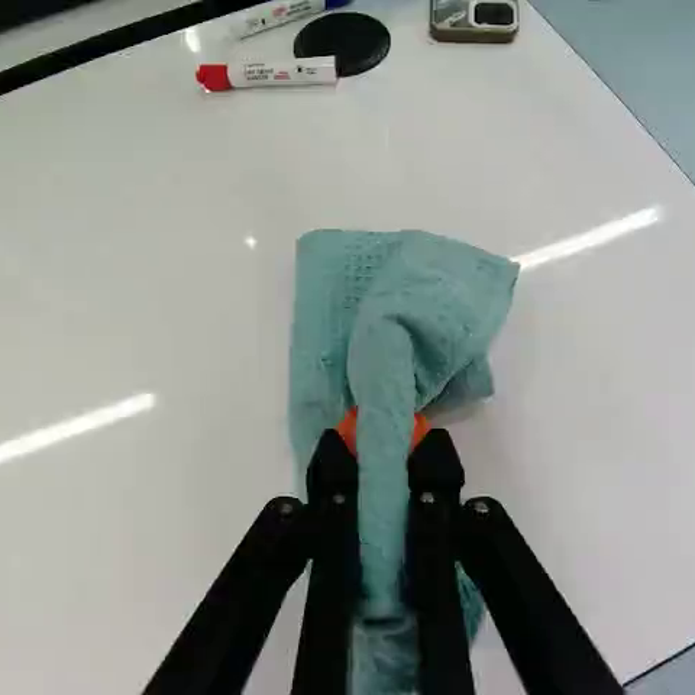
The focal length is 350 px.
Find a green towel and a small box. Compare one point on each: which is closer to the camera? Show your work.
Green towel: pixel (419, 297), depth ≈ 14.9 cm
Small box: pixel (474, 16), depth ≈ 30.5 cm
Comparison: 14.9 < 30.5
Closer to the camera: green towel
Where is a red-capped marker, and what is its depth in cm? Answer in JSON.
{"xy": [267, 76], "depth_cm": 29.2}
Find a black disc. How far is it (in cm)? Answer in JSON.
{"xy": [354, 41], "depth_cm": 31.1}
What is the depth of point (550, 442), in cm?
20.6
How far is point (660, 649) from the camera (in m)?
0.17
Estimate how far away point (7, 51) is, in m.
0.33
